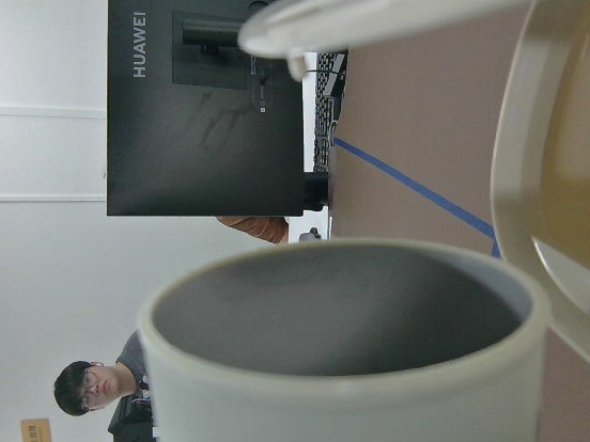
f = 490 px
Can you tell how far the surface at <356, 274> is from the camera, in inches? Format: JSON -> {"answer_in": 5.6}
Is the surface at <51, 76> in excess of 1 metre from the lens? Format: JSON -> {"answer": true}
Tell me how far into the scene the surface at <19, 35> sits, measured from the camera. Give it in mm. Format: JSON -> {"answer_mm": 2282}
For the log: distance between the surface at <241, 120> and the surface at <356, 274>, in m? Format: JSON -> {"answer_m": 0.707}
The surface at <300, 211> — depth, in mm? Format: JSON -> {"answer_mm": 848}
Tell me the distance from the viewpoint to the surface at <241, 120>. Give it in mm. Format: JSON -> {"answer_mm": 817}
